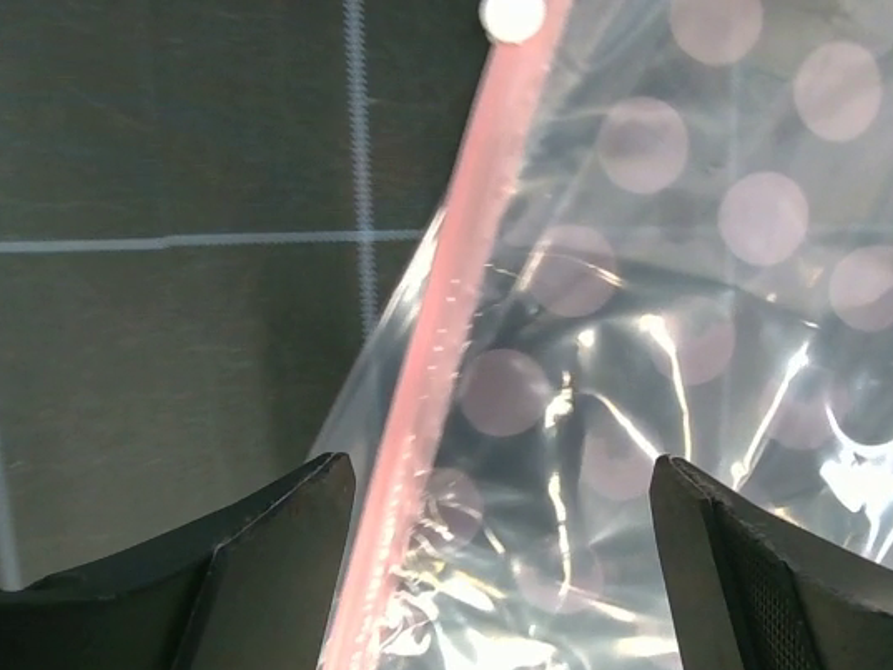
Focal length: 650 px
Along the gripper's pointing direction, the pink strip @ (493, 153) lies ahead of the fingertips by 8.0 centimetres.
